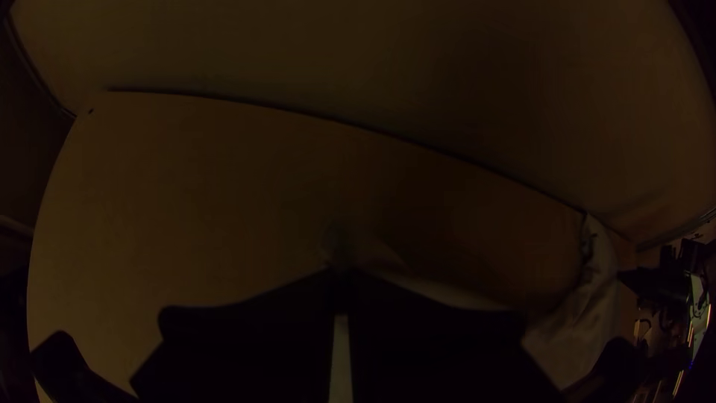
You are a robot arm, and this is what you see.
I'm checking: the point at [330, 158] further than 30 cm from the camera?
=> No
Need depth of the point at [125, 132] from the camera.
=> 17.4 cm
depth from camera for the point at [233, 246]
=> 16.7 cm
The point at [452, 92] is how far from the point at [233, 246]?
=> 20.2 cm
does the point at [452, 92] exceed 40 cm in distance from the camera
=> No
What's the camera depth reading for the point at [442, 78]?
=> 16.8 cm
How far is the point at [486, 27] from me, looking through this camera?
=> 11.7 cm
